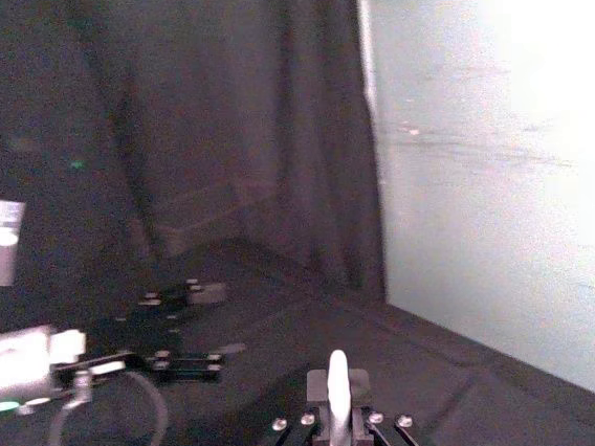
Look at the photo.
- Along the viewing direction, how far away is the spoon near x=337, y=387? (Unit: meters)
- 0.141 m
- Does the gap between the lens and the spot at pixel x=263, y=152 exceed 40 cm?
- yes
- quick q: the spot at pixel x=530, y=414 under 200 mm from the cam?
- no
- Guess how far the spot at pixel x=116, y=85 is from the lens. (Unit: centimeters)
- 71.2 cm
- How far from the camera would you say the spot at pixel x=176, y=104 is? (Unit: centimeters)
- 77.0 cm
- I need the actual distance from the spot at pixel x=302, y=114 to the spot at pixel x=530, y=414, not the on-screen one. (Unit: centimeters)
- 65.3 cm
